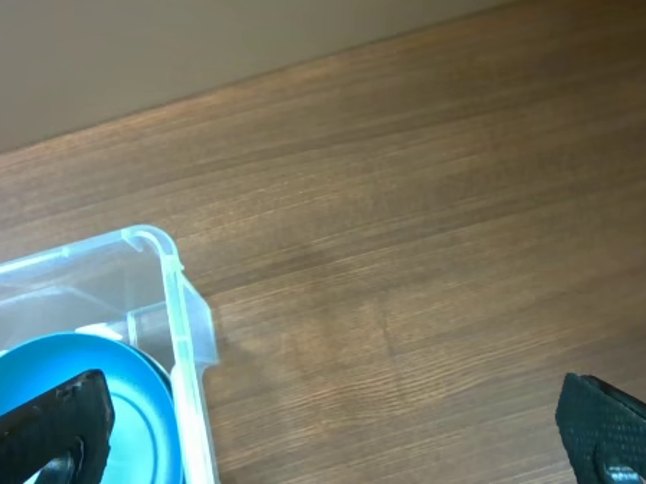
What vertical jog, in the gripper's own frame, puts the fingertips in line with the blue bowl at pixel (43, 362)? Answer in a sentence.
Go 18.4 centimetres down.

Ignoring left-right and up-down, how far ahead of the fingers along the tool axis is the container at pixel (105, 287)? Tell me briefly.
Estimated 24.3 centimetres.

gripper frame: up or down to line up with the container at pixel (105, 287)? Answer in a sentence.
You'd move down.

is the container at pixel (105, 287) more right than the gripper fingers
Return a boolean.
False

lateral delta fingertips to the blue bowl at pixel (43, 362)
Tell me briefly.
Best guess: 24.3 centimetres left.

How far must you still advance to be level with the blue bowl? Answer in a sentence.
The blue bowl is 21.7 centimetres ahead.

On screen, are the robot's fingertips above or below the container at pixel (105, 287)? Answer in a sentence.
The robot's fingertips appear below the container at pixel (105, 287) in the picture.

